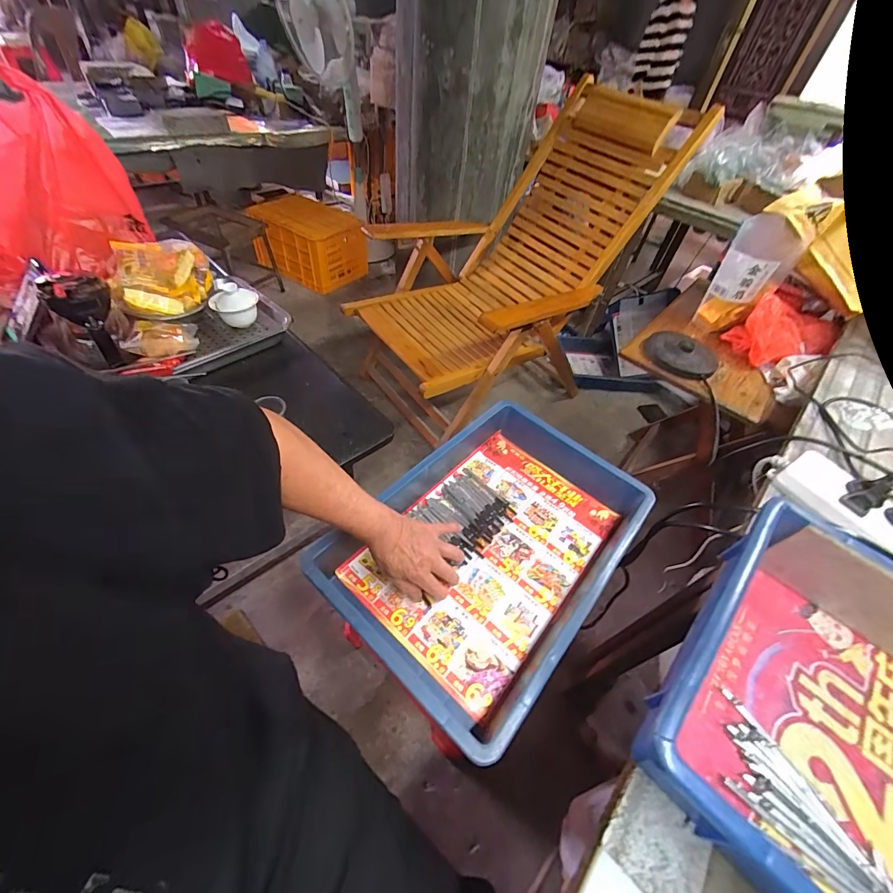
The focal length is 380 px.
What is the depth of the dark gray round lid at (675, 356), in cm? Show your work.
Opposite edges: (644, 340), (717, 369)
Real size ~ 16.9 cm
Size in pixels = sqrt((717 - 644)**2 + (369 - 340)**2) = 79 px
Depth = focal length * real size / size in pixels = 380 * 16.9 / 79 = 81.3 cm
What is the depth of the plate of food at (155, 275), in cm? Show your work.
Opposite edges: (109, 280), (213, 280)
Real size ~ 19.0 cm
Size in pixels = 213 - 109 = 104 px
Depth = focal length * real size / size in pixels = 380 * 19.0 / 104 = 69.4 cm
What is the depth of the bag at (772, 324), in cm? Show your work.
Opposite edges: (720, 337), (839, 328)
Real size ~ 26.1 cm
Size in pixels = sqrt((839 - 720)**2 + (337 - 328)**2) = 119 px
Depth = focal length * real size / size in pixels = 380 * 26.1 / 119 = 83.3 cm
